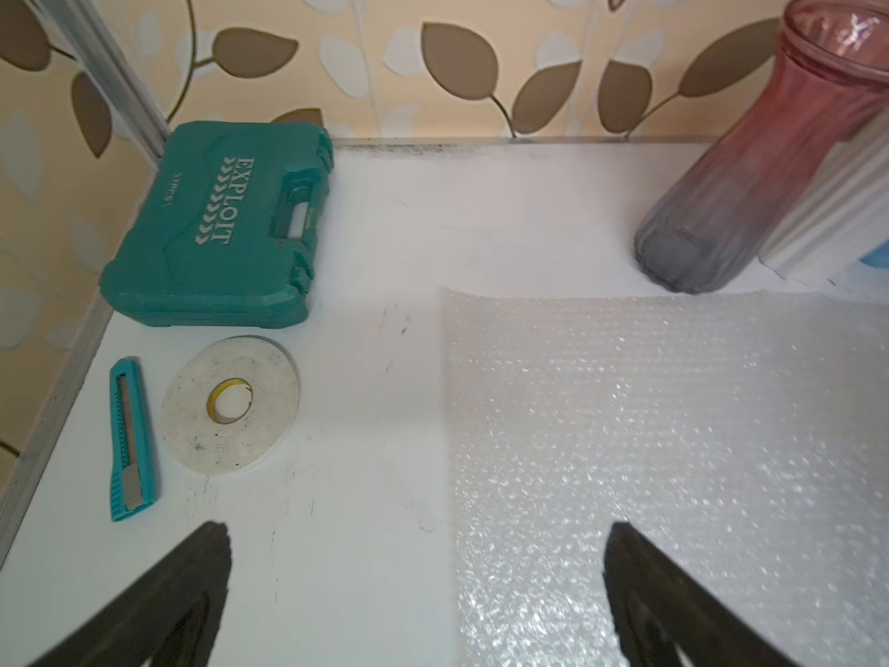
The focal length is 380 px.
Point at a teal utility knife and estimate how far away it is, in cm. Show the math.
Position in the image: (134, 468)
Endpoints: (133, 360), (133, 514)
Apparent size = 514 − 360 = 154 px
True size ≈ 13.5 cm
Depth = focal length × true size ÷ apparent size = 380 × 13.5 ÷ 154 = 33.3 cm
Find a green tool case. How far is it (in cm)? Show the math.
Position in the image: (210, 262)
Endpoints: (141, 209), (317, 239)
Apparent size = √((317 − 141)² + (239 − 209)²) = 179 px
True size ≈ 18.3 cm
Depth = focal length × true size ÷ apparent size = 380 × 18.3 ÷ 179 = 38.8 cm
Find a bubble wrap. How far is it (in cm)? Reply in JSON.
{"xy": [751, 423], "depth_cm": 33.5}
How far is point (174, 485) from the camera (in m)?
0.325
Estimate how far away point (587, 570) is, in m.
0.289
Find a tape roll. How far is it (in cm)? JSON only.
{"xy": [217, 443], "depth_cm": 33.3}
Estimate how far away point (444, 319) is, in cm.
39.2
